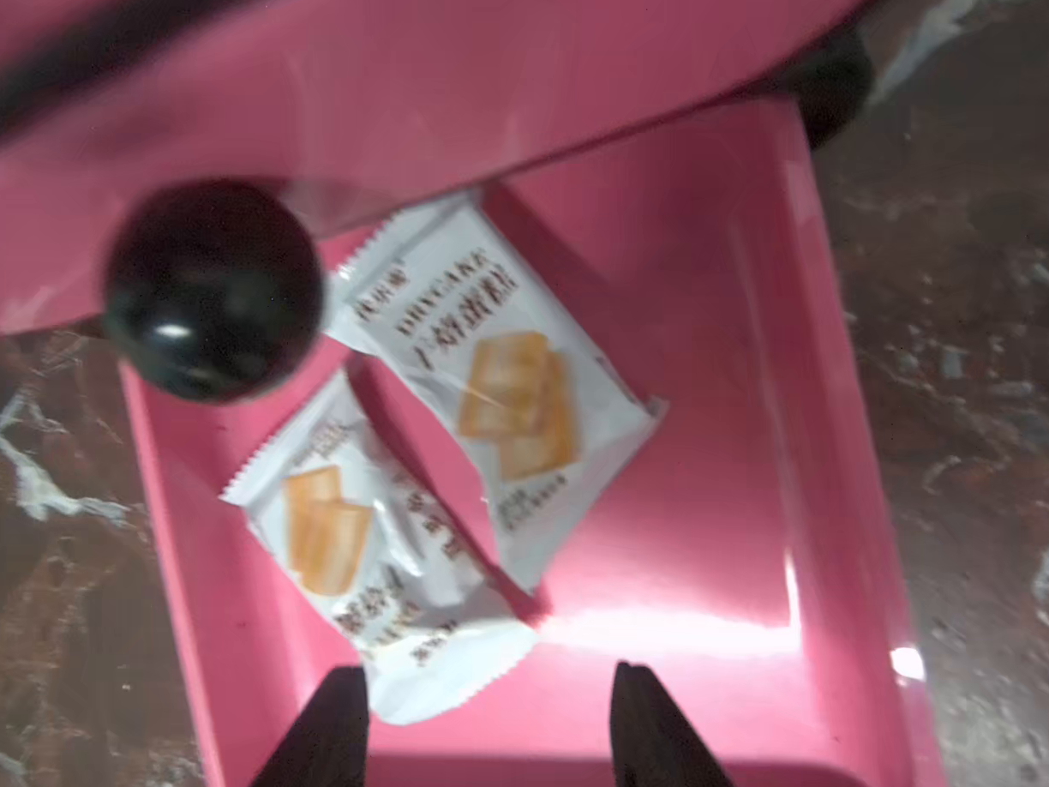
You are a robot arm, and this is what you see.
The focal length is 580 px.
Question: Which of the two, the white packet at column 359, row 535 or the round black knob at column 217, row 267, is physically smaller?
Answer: round black knob

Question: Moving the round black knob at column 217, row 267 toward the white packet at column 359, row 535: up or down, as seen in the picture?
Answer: down

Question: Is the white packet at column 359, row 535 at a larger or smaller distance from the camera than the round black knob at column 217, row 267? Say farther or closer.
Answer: farther

